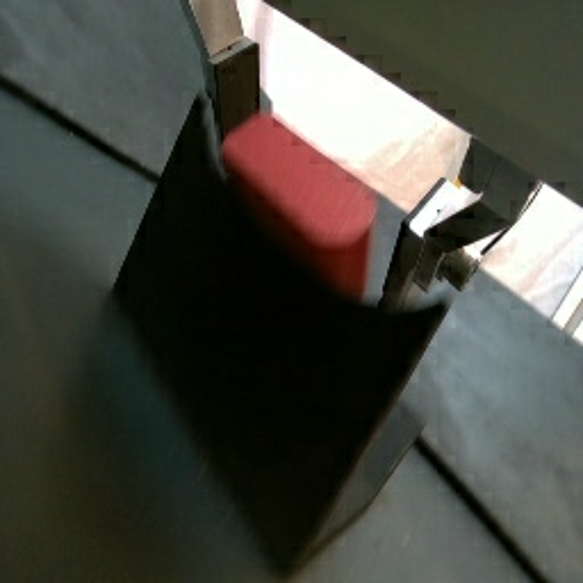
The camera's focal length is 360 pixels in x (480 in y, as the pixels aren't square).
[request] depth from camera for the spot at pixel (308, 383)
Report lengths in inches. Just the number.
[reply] 4.2
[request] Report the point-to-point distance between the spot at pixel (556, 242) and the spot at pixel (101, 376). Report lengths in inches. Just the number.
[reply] 21.6
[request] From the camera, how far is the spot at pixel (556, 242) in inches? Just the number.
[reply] 18.3
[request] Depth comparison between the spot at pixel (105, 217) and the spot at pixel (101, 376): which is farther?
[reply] spot at pixel (105, 217)
